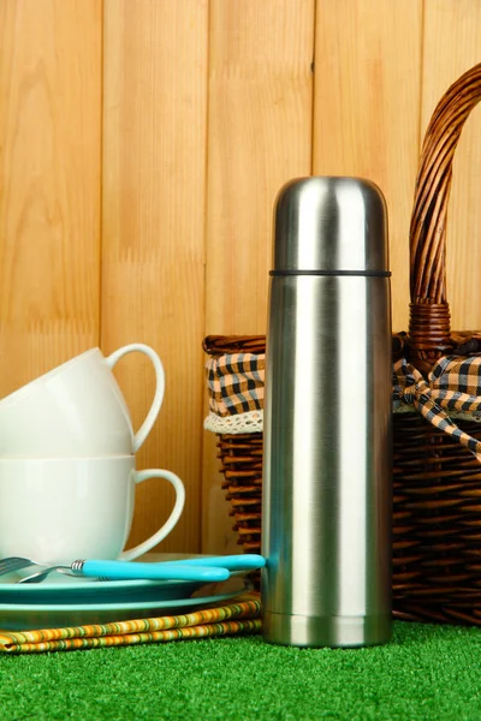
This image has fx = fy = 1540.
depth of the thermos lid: 31.9 in
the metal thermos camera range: 32.1 in
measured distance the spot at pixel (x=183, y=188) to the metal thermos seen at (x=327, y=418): 14.5 in
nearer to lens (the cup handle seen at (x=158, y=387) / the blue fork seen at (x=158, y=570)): the blue fork
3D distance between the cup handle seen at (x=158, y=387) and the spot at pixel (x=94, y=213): 8.8 in
